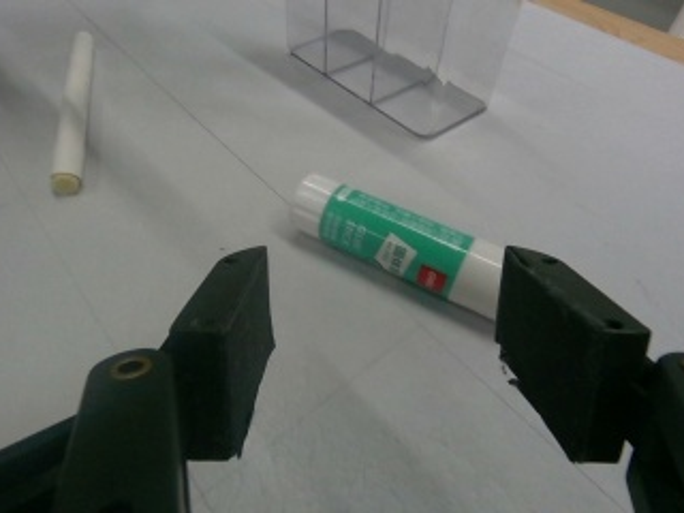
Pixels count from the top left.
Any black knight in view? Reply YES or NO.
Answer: NO.
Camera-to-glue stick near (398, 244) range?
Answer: Roughly 17.2 cm.
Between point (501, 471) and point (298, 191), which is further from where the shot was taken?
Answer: Point (298, 191).
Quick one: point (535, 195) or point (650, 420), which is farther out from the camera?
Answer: Point (535, 195).
